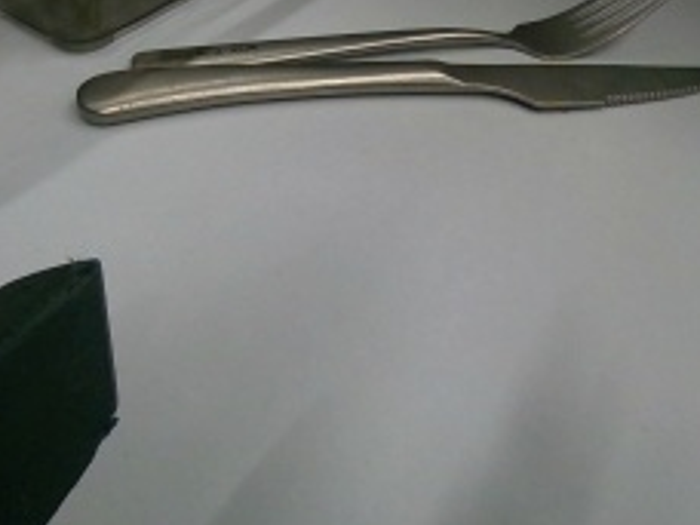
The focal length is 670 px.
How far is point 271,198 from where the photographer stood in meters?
0.178

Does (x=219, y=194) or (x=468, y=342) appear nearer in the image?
(x=468, y=342)

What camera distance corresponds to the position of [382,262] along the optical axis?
0.168m

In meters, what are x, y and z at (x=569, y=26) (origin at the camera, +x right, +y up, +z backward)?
(0.085, 0.091, -0.249)

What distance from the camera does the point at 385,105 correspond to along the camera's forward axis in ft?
0.683

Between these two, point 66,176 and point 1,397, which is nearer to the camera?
point 1,397

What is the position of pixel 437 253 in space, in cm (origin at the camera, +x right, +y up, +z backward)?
(2.3, 0.2, -17.2)

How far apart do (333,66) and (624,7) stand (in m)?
0.139

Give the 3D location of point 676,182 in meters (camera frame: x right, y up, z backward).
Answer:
(0.101, 0.025, -0.201)

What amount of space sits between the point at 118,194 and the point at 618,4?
21.6 centimetres

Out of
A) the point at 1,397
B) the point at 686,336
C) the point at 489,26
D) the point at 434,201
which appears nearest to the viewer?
the point at 1,397

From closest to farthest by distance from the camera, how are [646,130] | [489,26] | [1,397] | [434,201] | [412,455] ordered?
[1,397] → [412,455] → [434,201] → [646,130] → [489,26]

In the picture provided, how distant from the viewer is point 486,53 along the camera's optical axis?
0.763 feet

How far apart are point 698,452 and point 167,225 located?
0.441 ft

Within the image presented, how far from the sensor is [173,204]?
173mm

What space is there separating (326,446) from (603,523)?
5.7 centimetres

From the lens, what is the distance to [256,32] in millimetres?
226

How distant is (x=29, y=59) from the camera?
0.203m

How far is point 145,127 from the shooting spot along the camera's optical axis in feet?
0.623

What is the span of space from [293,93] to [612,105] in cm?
10.9

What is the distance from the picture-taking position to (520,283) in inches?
6.64

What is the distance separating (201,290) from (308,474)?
50 millimetres

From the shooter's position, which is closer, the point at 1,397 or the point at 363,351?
the point at 1,397
